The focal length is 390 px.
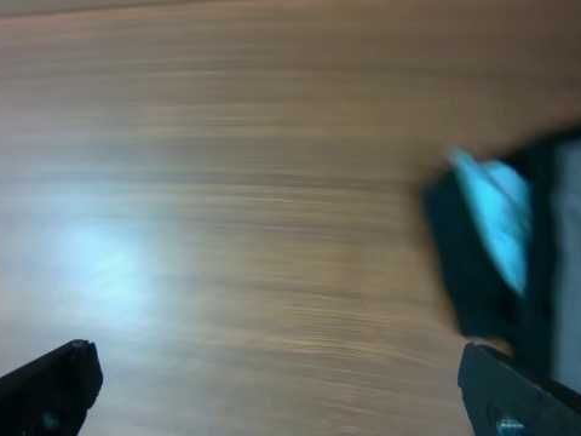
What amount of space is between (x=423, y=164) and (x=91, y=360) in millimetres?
340

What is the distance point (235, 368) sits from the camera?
0.347 metres

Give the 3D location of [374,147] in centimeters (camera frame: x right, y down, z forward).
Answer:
(8.2, -6.9, 38.4)

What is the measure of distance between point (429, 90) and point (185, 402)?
374 millimetres

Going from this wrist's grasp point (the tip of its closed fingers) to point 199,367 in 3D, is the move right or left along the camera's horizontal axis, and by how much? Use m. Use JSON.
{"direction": "left", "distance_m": 0.079}

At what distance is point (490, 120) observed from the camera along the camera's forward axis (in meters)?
0.375

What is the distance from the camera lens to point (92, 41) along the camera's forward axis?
471 mm

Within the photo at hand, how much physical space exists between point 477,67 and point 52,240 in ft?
1.543

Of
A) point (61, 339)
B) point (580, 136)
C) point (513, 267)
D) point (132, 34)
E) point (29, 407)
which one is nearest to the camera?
point (29, 407)

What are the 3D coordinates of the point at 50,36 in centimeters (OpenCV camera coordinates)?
(-30.4, -22.9, 48.3)

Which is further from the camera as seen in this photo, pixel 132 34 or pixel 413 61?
pixel 132 34

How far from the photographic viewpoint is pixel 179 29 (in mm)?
456

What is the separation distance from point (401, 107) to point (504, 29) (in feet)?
0.437

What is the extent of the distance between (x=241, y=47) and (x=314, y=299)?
0.942ft

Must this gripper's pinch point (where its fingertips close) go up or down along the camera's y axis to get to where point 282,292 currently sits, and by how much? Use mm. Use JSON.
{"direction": "down", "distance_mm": 33}

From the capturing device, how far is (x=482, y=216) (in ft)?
1.050

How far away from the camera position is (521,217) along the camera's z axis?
32.4cm

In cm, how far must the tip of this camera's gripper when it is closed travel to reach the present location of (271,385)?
26.9

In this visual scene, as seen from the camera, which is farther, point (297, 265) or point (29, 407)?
point (297, 265)

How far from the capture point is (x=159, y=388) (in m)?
0.351

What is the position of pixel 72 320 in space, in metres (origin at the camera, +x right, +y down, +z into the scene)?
(-0.215, 0.101, 0.379)

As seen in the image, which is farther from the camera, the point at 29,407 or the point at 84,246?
the point at 84,246

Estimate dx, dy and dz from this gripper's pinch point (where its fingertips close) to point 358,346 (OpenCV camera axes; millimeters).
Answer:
(61, 76, 243)

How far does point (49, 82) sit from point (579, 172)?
560mm

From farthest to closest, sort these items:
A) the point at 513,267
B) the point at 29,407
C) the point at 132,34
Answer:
the point at 132,34
the point at 513,267
the point at 29,407

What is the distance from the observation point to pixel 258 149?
0.401m

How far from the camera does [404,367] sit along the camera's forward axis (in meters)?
0.329
